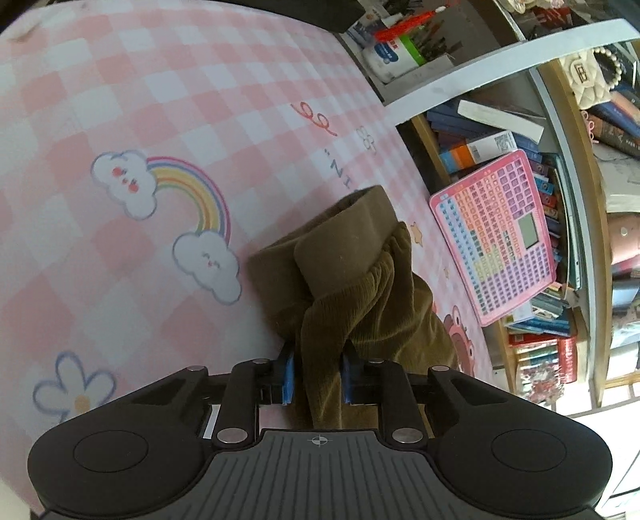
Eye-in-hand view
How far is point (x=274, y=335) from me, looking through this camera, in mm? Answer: About 166 millimetres.
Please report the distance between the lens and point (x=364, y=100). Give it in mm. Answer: About 385 millimetres.
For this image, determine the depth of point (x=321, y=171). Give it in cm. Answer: About 24.7 centimetres.
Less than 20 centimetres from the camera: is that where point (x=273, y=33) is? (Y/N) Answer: N.
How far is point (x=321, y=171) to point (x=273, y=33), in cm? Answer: About 19.1 centimetres.
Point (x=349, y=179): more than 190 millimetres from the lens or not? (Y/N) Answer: Y.
